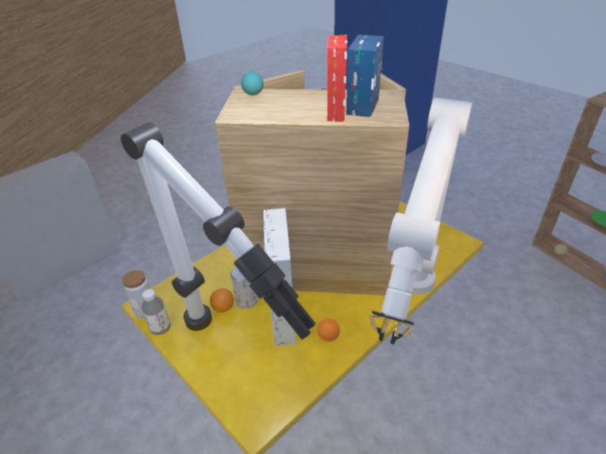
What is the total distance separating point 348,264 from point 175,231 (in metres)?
0.48

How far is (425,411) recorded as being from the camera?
78.56 inches

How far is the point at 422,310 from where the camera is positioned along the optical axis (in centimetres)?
244.2

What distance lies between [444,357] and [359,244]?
1.29 m

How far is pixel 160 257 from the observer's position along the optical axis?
9.318ft

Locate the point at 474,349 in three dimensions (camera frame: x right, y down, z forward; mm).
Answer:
(854, 613, 2236)

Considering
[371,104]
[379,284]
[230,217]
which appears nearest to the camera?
[230,217]

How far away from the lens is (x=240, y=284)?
1.22 metres

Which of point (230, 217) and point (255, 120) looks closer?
point (230, 217)

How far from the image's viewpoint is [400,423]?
1.96m

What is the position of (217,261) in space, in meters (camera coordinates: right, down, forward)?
(-0.276, 0.112, 1.455)

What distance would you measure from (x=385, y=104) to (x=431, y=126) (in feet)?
0.48

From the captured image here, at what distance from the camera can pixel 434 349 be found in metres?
2.25

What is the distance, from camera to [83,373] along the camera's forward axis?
2200mm

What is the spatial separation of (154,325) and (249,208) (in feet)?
1.34

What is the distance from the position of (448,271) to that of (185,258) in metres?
0.79

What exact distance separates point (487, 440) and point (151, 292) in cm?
155.4

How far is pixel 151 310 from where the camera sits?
1171 millimetres

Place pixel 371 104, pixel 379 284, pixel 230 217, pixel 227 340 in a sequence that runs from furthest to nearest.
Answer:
pixel 379 284, pixel 227 340, pixel 371 104, pixel 230 217

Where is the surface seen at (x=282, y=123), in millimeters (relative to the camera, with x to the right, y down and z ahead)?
(-45, -232, 1007)

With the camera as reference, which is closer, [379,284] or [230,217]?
[230,217]

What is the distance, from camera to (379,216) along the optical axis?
3.735 feet
